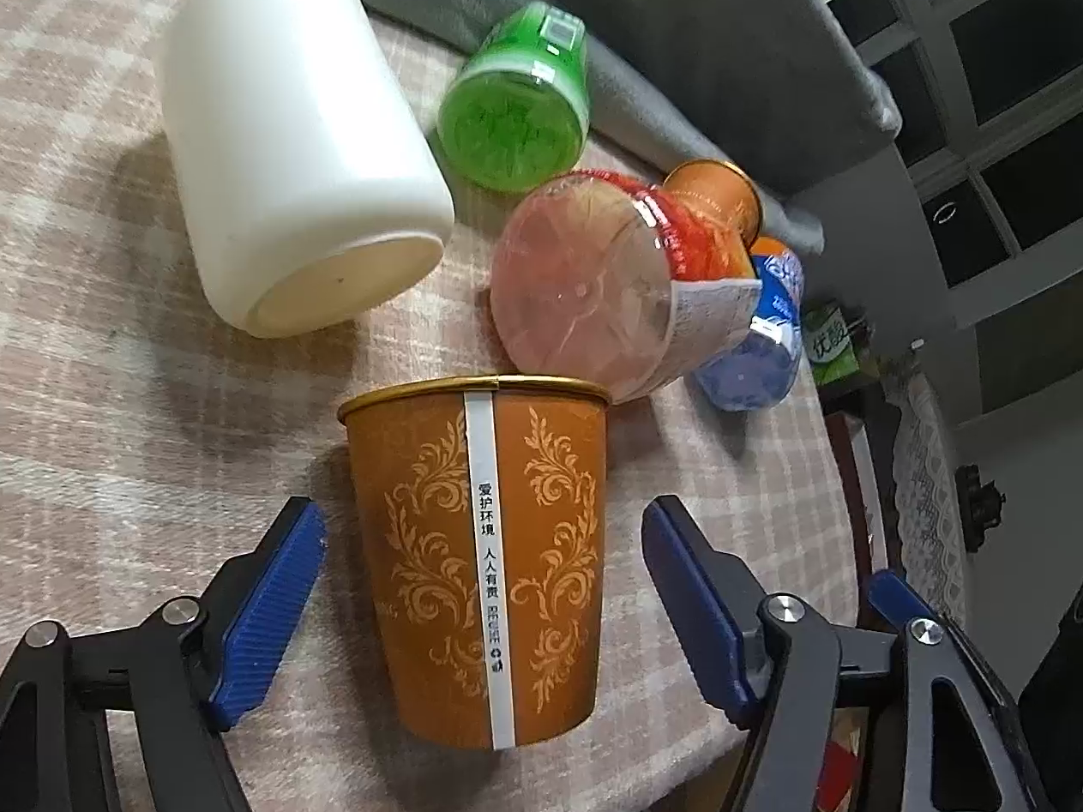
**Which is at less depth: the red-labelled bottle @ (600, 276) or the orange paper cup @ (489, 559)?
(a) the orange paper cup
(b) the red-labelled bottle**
(a) the orange paper cup

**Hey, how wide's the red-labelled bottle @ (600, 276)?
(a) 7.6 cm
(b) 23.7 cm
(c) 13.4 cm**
(a) 7.6 cm

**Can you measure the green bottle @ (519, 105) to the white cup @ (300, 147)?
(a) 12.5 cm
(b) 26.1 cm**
(a) 12.5 cm

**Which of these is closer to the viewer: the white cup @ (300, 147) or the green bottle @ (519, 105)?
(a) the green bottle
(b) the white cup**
(b) the white cup

